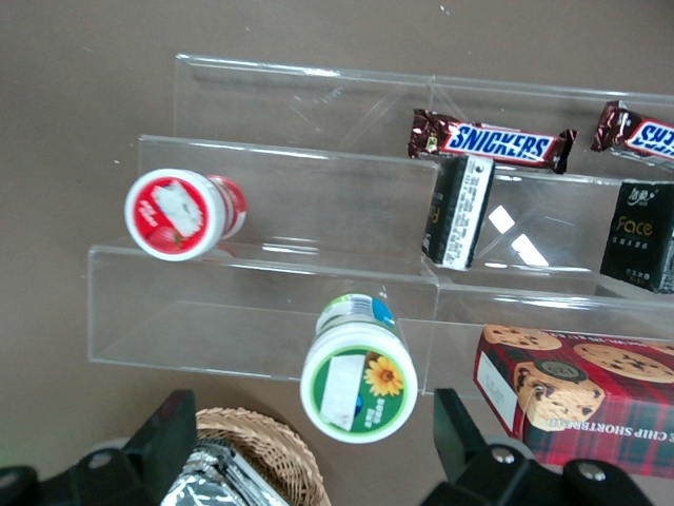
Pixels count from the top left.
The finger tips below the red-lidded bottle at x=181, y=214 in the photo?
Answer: Yes.
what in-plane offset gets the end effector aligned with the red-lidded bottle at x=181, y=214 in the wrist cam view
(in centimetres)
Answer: 8.5 cm to the left, 6.5 cm up.
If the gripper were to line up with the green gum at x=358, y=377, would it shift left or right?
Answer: Right.
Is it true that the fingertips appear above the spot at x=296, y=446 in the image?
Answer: Yes.
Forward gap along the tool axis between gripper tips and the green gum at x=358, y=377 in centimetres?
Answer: 2.8 cm.
